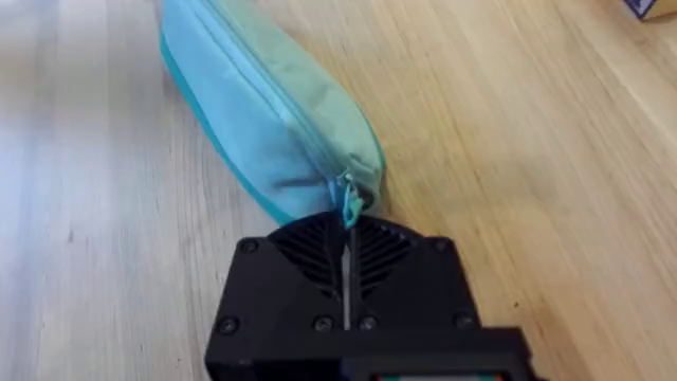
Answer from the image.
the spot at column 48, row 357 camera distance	23.2 centimeters
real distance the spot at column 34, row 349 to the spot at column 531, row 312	29.5 centimeters
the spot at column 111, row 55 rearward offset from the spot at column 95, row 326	9.2 centimeters
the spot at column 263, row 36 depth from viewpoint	21.5 centimeters
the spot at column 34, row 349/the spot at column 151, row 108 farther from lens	the spot at column 151, row 108
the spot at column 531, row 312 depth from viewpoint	21.6 centimeters
